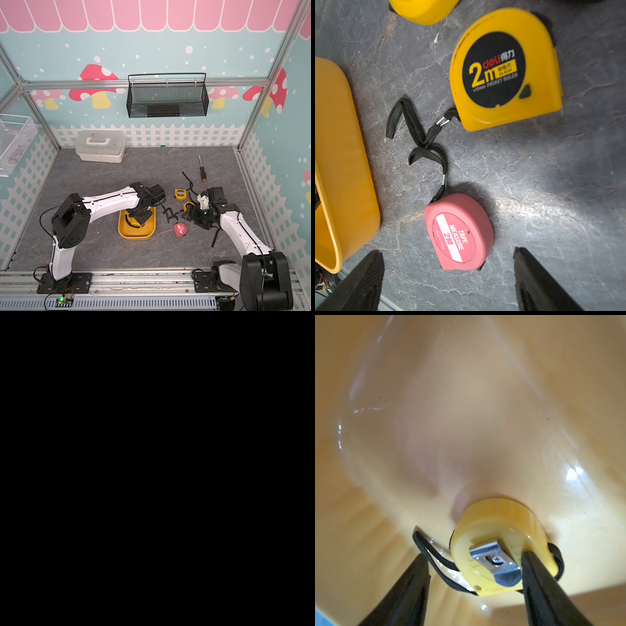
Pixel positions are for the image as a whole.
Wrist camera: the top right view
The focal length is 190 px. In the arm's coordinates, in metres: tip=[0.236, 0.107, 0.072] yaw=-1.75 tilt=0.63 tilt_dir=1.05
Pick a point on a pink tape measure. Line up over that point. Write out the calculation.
Pink tape measure: at (458, 230)
Going straight down, the gripper lands at: (495, 207)
Gap right in the picture ≈ -0.023 m
Gap up in the picture ≈ -0.018 m
Picture right, in the arm's axes = (cos(yaw), sin(yaw)) = (cos(-1.75), sin(-1.75)) = (-0.178, -0.984)
Picture up, in the arm's axes = (-sin(yaw), cos(yaw)) = (0.984, -0.178)
Move = gap right × picture right + gap up × picture up = -0.023 × (-0.178, -0.984) + (-0.018) × (0.984, -0.178) = (-0.014, 0.026) m
New position = tip + move = (0.236, 0.107) + (-0.014, 0.026) = (0.222, 0.133) m
Length of the move = √((-0.014)² + 0.026²) = 0.030 m
Already lined up (within 0.02 m)? 0.030 ≥ 0.02, so no
